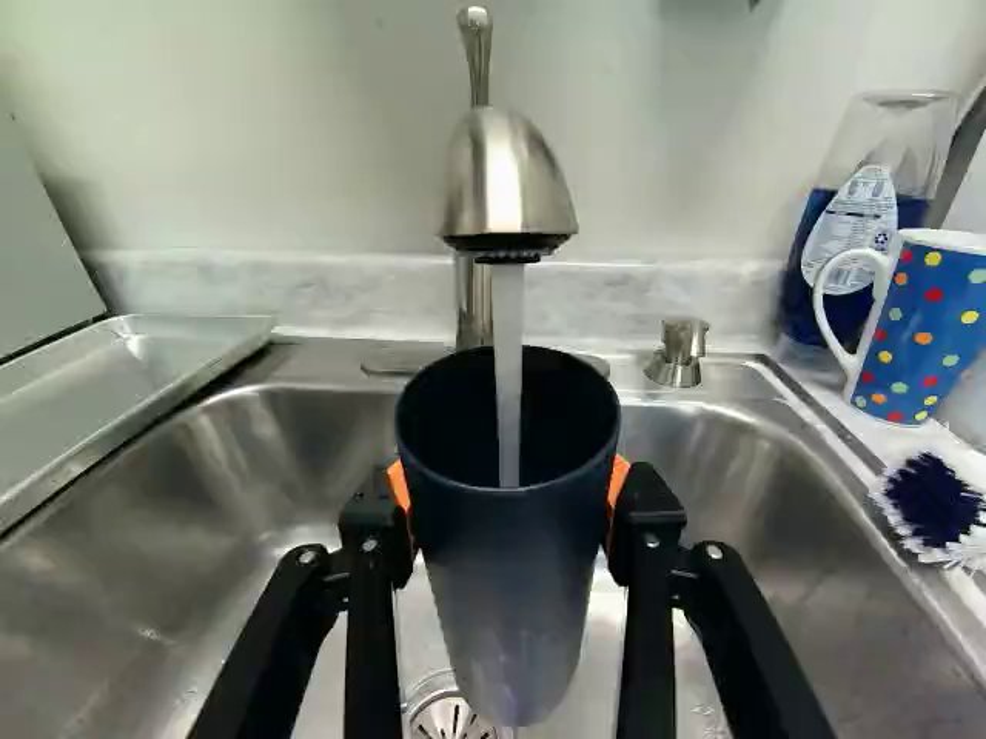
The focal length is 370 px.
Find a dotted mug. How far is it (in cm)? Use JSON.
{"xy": [926, 324], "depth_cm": 26.3}
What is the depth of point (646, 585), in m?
0.108
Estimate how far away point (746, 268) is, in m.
0.396
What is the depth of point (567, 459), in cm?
14.6
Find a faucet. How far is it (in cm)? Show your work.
Position in the image: (672, 368)
Endpoints: (670, 385), (682, 318)
Size in the image = √((682 - 670)² + (385 - 318)²) = 68 px
Physical size ≈ 6.5 cm
Depth = focal length × physical size / size in the image = 370 × 6.5 / 68 = 35.4 cm
